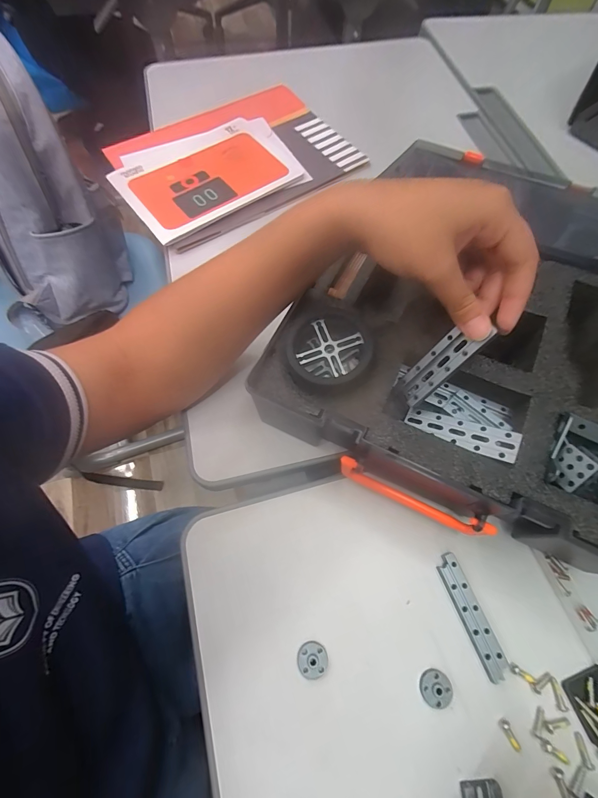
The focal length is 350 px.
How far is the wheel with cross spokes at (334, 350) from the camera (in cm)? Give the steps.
Endpoints: (284, 351), (374, 350)
True size ≈ 7.0 cm
Size in the image = √((374 - 284)² + (351 - 350)²) = 90 px
Depth = focal length × true size / size in the image = 350 × 7.0 / 90 = 27.2 cm
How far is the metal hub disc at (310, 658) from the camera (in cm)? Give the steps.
Endpoints: (312, 640), (312, 680)
True size ≈ 2.9 cm
Size in the image = 680 - 640 = 40 px
Depth = focal length × true size / size in the image = 350 × 2.9 / 40 = 25.4 cm
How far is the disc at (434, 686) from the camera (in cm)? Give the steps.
Endpoints: (435, 668), (435, 709)
True size ≈ 2.9 cm
Size in the image = 709 - 668 = 41 px
Depth = focal length × true size / size in the image = 350 × 2.9 / 41 = 24.8 cm
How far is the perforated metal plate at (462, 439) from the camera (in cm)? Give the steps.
Endpoints: (405, 418), (519, 450)
True size ≈ 8.8 cm
Size in the image = √((519 - 405)² + (450 - 418)²) = 118 px
Depth = focal length × true size / size in the image = 350 × 8.8 / 118 = 26.1 cm
